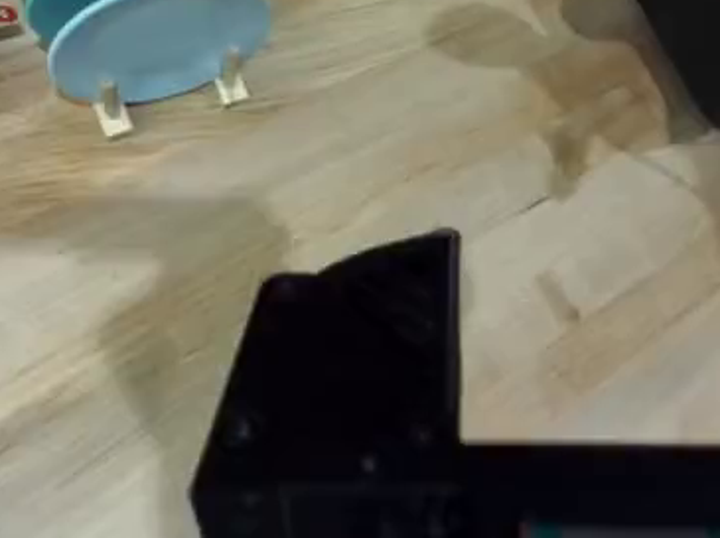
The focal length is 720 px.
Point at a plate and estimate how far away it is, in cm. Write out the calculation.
Position in the image: (148, 42)
Opposite edges: (51, 74), (266, 3)
Apparent size = sqrt((266 - 51)^2 + (74 - 3)^2) = 226 px
True size: about 11.0 cm
Distance from the camera = focal length * true size / apparent size = 720 * 11.0 / 226 = 35.0 cm
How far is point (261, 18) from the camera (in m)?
0.39
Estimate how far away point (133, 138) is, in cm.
42.4
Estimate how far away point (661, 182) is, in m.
0.57
